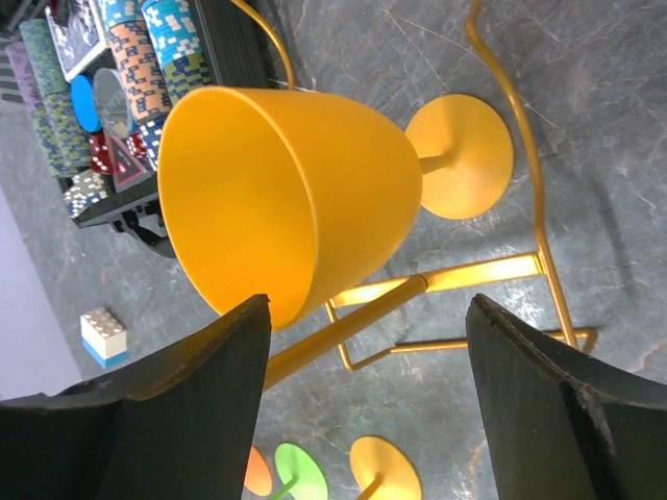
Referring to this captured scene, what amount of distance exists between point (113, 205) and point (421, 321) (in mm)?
330

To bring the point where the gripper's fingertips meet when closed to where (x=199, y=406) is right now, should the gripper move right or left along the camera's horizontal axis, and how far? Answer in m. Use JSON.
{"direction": "left", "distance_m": 0.037}

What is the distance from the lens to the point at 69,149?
46.0 centimetres

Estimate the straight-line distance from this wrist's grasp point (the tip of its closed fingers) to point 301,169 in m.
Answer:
0.050

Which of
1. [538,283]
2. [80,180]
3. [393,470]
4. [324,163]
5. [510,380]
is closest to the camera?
[510,380]

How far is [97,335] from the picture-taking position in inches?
25.65

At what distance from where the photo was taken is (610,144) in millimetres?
213

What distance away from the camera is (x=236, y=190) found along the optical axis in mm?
193

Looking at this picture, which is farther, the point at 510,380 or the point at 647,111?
the point at 647,111

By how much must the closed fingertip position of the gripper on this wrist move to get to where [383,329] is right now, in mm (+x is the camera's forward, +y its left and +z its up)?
(195, -27, -44)

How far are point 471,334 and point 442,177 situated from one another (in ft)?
0.516

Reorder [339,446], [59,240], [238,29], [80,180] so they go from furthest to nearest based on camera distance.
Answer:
[59,240]
[80,180]
[339,446]
[238,29]

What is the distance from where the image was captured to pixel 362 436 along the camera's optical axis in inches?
15.44

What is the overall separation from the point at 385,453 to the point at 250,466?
223 millimetres

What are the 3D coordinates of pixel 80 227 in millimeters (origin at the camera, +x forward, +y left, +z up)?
(526, 280, 25)

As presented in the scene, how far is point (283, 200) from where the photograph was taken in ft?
0.664

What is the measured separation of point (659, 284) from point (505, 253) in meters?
0.081

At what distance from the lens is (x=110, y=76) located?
38.4 cm

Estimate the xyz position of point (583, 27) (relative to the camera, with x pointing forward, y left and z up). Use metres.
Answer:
(0.208, -0.122, 0.109)

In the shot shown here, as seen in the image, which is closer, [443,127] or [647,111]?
[647,111]

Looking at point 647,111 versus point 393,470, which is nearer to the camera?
point 647,111

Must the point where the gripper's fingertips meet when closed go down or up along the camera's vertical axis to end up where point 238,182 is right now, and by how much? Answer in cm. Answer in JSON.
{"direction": "up", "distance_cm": 4.5}

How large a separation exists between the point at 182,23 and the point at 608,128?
27.2 cm

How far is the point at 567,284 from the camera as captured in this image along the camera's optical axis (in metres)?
0.244

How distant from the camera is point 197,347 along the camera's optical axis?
0.328 ft

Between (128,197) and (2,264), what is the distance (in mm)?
623

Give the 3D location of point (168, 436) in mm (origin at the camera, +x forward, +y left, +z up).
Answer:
(76, 27, -31)
